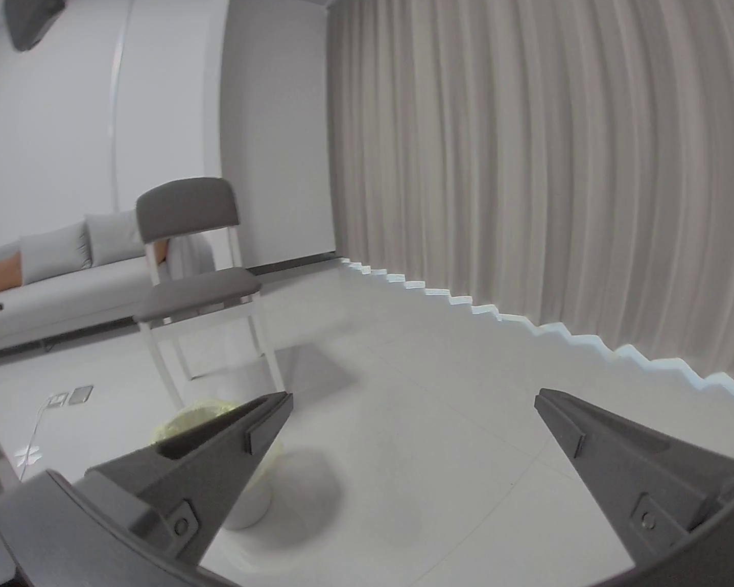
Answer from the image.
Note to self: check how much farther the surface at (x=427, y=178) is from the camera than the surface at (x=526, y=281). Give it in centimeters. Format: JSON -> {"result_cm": 36.3}
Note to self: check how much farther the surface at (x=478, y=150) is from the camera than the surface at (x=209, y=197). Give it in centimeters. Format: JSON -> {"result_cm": 22.3}
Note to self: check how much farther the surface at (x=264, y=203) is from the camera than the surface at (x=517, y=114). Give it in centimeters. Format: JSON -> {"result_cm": 145.1}
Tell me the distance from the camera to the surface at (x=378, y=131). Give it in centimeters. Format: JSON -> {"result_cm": 183.2}
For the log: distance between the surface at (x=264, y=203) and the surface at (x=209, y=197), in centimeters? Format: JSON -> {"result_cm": 156.6}
